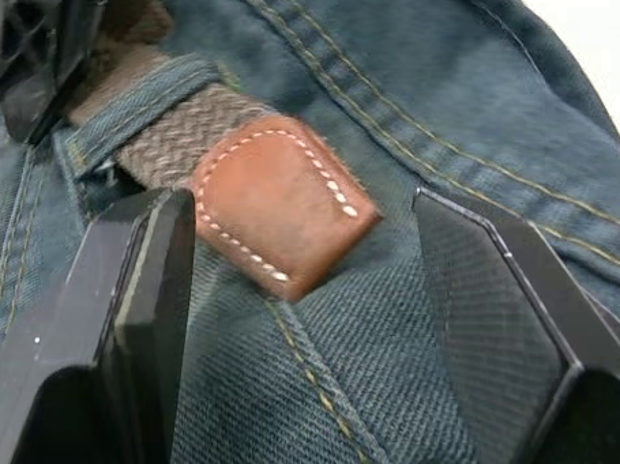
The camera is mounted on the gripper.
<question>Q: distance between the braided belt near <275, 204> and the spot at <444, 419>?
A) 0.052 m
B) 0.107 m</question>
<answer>A</answer>
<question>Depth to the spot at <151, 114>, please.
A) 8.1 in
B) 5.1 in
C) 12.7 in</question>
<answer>B</answer>
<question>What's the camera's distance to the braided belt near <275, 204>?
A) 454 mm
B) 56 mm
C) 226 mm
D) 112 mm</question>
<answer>D</answer>
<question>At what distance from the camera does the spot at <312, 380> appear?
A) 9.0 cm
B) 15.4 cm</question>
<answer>A</answer>
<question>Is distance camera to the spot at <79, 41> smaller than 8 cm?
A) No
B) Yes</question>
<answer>A</answer>
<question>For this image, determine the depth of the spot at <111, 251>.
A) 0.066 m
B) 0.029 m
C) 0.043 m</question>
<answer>A</answer>
